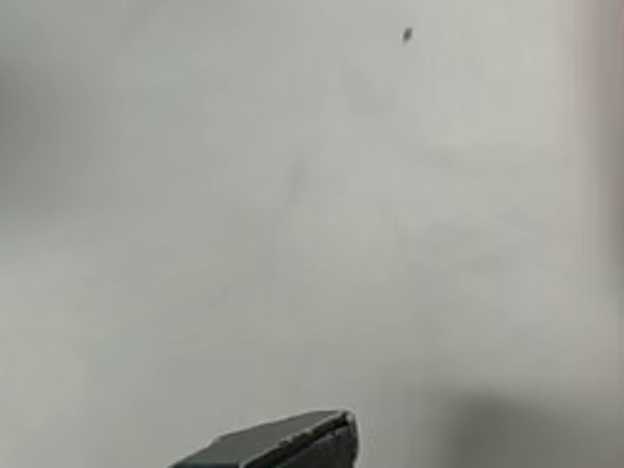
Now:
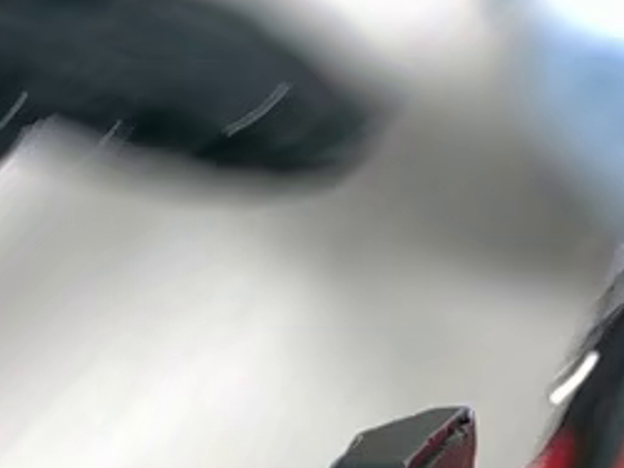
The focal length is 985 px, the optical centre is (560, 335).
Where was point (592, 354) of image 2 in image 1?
moved
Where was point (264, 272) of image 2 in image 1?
out of view
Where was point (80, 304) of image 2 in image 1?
out of view
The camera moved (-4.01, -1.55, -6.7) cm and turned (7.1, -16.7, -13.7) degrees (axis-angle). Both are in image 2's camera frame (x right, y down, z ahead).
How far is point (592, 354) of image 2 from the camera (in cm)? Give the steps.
Match in image 1: it moved, so can't triangulate
Depth ≈ 21.5 cm
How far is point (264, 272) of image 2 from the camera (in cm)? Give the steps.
Match in image 1: out of view, so can't triangulate
Depth ≈ 26.5 cm
